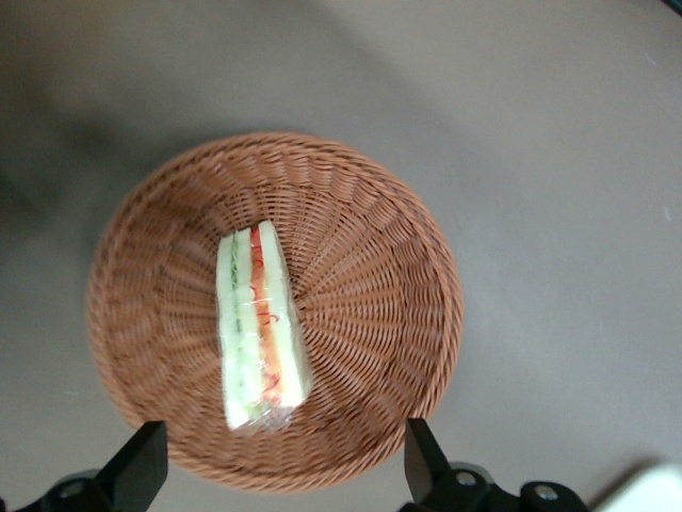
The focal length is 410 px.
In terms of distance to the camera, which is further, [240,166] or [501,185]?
[501,185]

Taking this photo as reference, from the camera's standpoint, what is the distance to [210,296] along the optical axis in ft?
1.177

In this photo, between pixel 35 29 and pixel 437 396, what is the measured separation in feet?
1.443

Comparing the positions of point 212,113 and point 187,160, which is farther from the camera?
point 212,113

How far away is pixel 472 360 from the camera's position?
1.280 ft

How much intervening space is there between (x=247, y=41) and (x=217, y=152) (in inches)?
4.40

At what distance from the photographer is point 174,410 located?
0.348 metres

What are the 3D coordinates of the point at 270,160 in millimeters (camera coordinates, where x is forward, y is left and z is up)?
(317, 57, 77)

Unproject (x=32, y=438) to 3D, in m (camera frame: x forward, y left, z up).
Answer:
(0.378, 0.286, -0.163)

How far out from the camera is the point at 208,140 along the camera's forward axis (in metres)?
0.352

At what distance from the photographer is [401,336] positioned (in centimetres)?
36.7

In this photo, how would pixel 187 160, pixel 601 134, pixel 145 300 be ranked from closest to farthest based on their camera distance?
pixel 187 160
pixel 145 300
pixel 601 134

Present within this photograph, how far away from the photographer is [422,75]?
35.4 centimetres

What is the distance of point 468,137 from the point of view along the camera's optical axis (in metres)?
0.363

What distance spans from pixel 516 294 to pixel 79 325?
0.398 meters

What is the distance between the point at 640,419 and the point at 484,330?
190 mm

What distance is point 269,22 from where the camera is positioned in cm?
34.1

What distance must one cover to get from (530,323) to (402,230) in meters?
0.163

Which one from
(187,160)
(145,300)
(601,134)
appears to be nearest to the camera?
(187,160)

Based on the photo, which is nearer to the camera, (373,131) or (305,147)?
(305,147)

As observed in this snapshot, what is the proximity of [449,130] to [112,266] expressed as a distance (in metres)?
0.296

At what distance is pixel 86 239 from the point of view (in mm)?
358

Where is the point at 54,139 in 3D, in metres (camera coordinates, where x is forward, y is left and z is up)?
(0.345, 0.243, 0.103)
